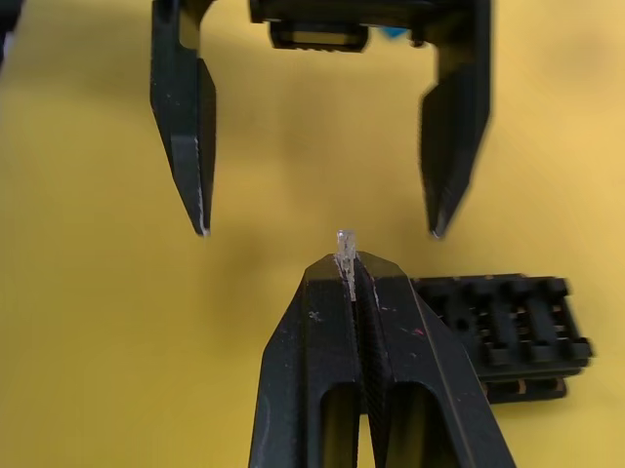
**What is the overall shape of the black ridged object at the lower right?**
Roughly rectangular

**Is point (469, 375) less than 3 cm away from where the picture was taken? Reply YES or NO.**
NO

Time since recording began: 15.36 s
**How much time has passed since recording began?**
15.36 s

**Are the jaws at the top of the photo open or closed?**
Open

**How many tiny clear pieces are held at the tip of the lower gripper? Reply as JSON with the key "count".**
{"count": 1}

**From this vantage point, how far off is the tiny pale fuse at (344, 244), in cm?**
approx. 10.2 cm

